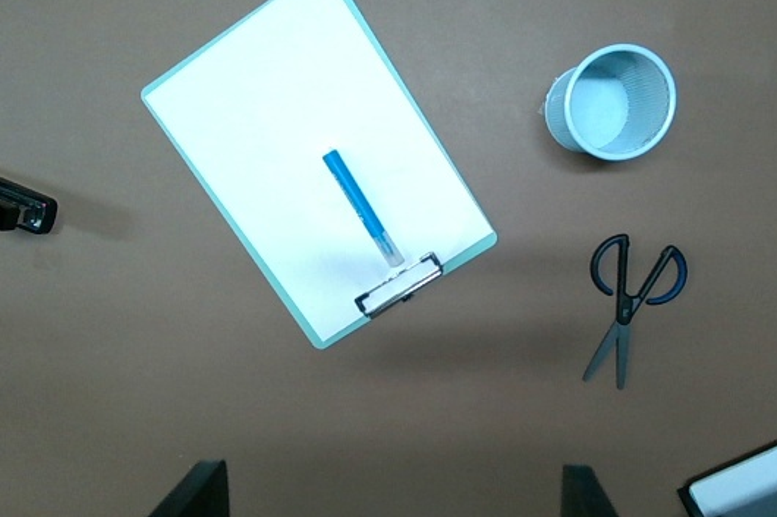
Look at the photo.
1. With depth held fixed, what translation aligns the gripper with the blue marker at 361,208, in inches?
2.3 left and 3.0 up
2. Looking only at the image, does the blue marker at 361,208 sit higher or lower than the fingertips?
higher
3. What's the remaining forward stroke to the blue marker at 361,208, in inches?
15.7
